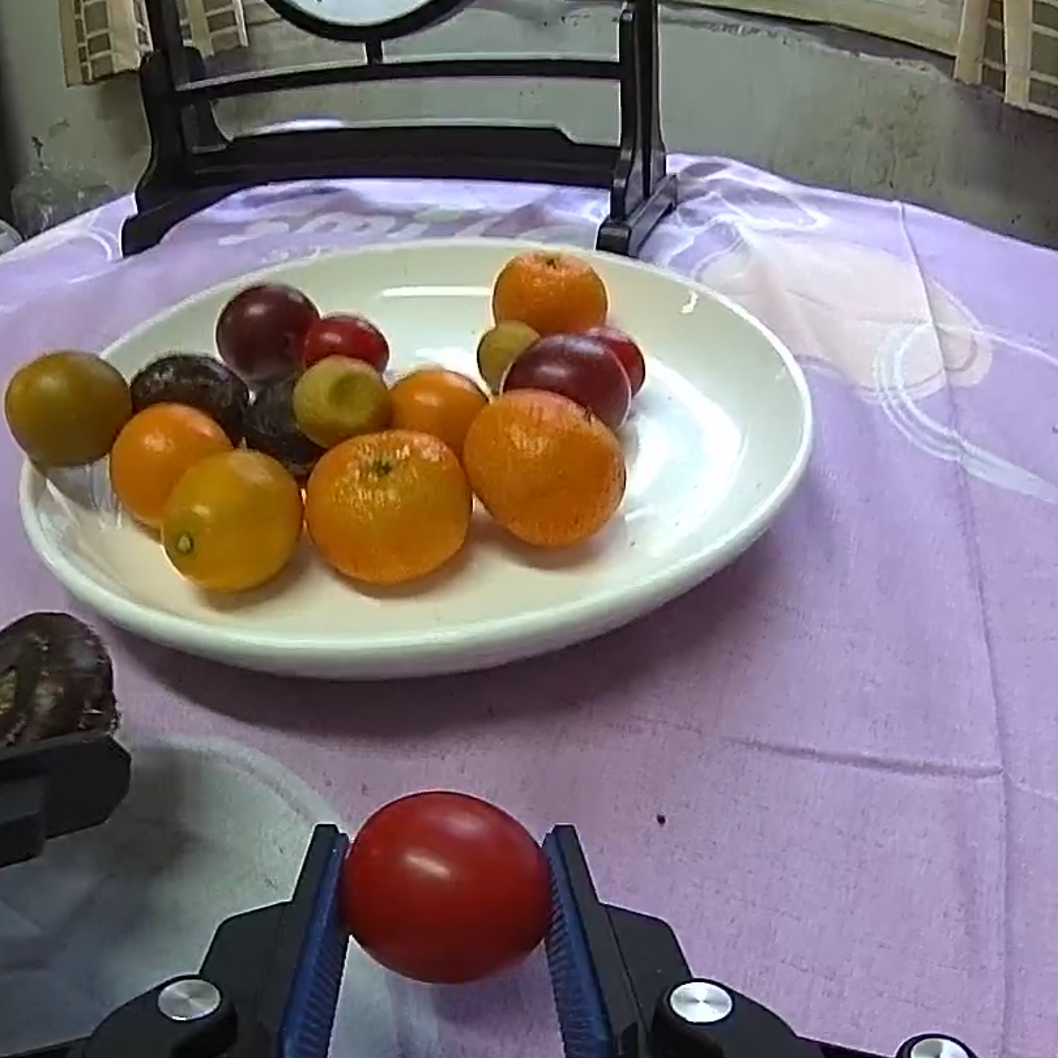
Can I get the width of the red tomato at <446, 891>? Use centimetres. roughly 2.9 centimetres
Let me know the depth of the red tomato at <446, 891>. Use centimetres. roughly 10.4 centimetres
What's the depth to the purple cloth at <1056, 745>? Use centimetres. roughly 16.5 centimetres
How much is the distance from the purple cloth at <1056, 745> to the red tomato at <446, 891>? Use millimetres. roughly 170 millimetres
